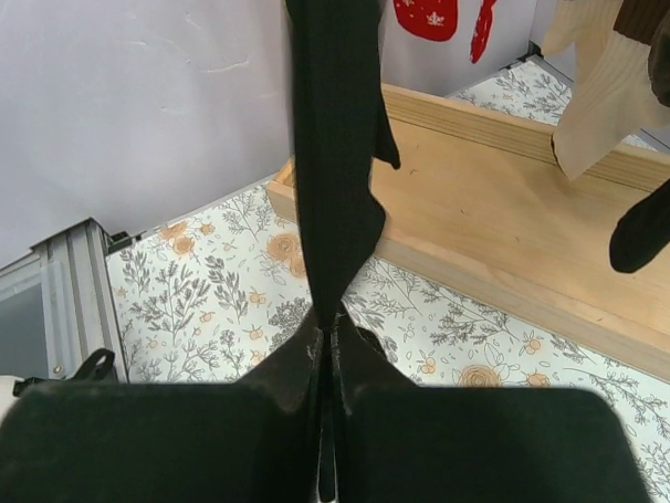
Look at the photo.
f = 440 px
<question>Pick the nearer of the dark sock at <652, 222> and the tan sock at <597, 90>. Answer in a sentence.</question>
<answer>Of the dark sock at <652, 222> and the tan sock at <597, 90>, the shallower in depth is the dark sock.</answer>
<question>Could you check if the rack at <509, 239> is closer to the camera than 1300 millimeters?</question>
<answer>yes</answer>
<question>In terms of distance to the camera, which is greater: the spot at pixel <131, 153> or the spot at pixel <557, 240>? Answer in a sentence.</question>
<answer>Given the spot at pixel <131, 153> and the spot at pixel <557, 240>, the farther one from the lens is the spot at pixel <131, 153>.</answer>
<question>Estimate depth: the spot at pixel <118, 186>. No need to be exact. Tell me briefly.</question>
<answer>The spot at pixel <118, 186> sits 602 millimeters from the camera.</answer>
<question>Where along the depth axis is the flowered table at <199, 283>, counting from the camera? No need to be exact. Answer in a sentence.</question>
<answer>Relative to the camera, the flowered table at <199, 283> sits at a depth of 547 millimeters.</answer>
<question>please estimate depth for the spot at pixel <104, 343>
No need to be exact. Answer in a sentence.</question>
<answer>The estimated depth of the spot at pixel <104, 343> from the camera is 519 millimeters.</answer>
<question>Please determine how far apart the dark sock at <652, 222> and the tan sock at <597, 90> are. No need to be exact. Answer in a sentence.</question>
<answer>Between the dark sock at <652, 222> and the tan sock at <597, 90>, the distance is 211 millimeters.</answer>
<question>So is the spot at pixel <616, 53> further from the camera than 500 millimeters, would you say?</question>
<answer>no</answer>
